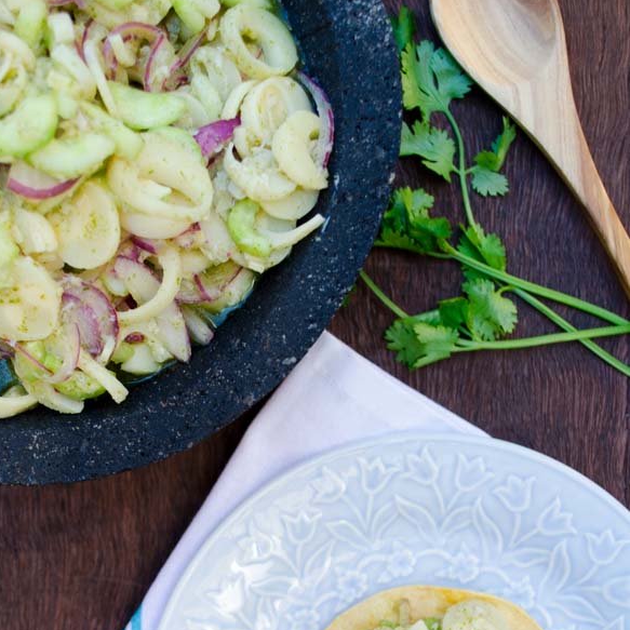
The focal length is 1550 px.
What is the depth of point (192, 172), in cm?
60.0
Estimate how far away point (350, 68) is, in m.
0.625
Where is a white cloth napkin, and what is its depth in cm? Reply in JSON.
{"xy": [263, 455], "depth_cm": 70.3}
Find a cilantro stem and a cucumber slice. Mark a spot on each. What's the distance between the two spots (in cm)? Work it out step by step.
Cilantro stem: at (532, 286), depth ~ 70.2 cm
Cucumber slice: at (0, 131), depth ~ 57.3 cm
Difference across the image ~ 22.4 cm
Depth difference = 70.2 - 57.3 = 12.9 cm
Distance = sqrt(difference across the image**2 + depth difference**2) = sqrt(22.4**2 + 12.9**2) = 25.8 cm
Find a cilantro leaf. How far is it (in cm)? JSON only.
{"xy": [431, 79], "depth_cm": 69.2}
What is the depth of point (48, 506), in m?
0.727
